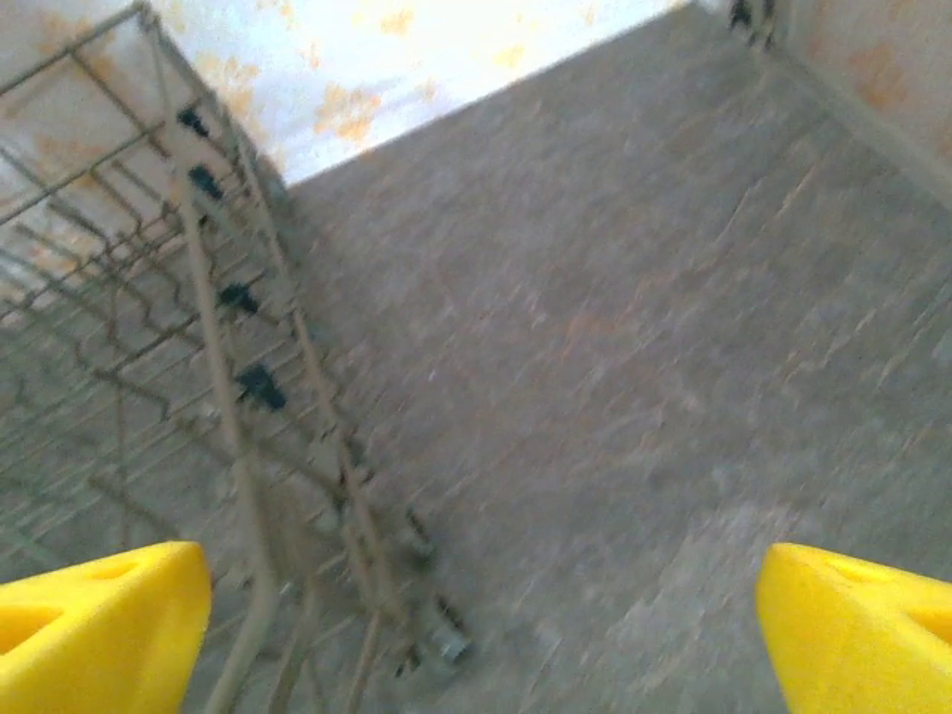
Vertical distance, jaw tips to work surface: 7 inches
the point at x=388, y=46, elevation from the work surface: 3 inches
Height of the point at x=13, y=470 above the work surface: 0 inches
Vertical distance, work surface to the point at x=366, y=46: 3 inches
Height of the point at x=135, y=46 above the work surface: 6 inches
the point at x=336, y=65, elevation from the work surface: 3 inches
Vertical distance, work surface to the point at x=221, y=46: 5 inches
